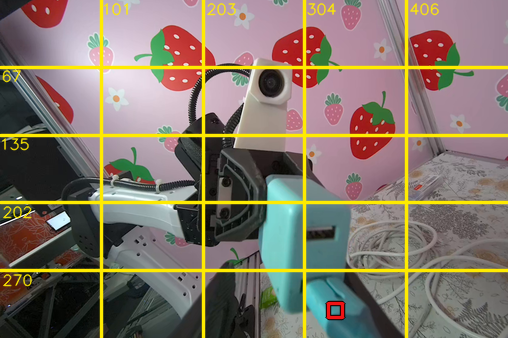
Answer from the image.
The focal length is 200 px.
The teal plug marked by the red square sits 61 mm from the camera.
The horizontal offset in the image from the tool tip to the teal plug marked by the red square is 16 mm right.
